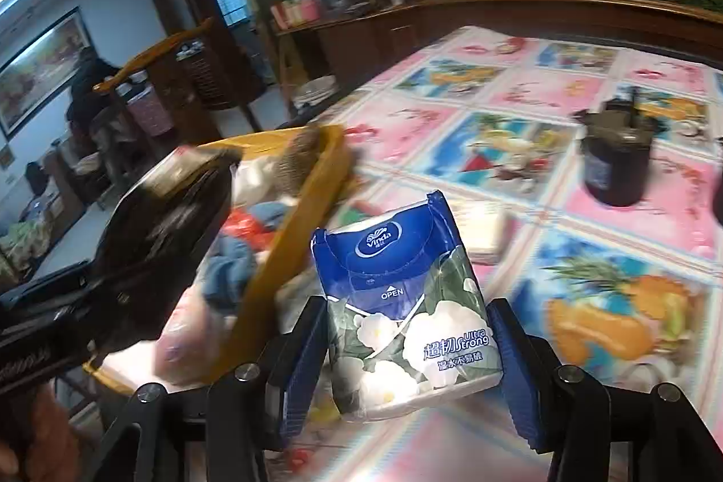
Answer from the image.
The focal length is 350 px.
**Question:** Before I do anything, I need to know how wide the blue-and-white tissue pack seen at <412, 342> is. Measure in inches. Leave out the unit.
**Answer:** 2.0

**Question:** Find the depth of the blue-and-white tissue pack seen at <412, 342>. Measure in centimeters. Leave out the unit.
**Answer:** 10.0

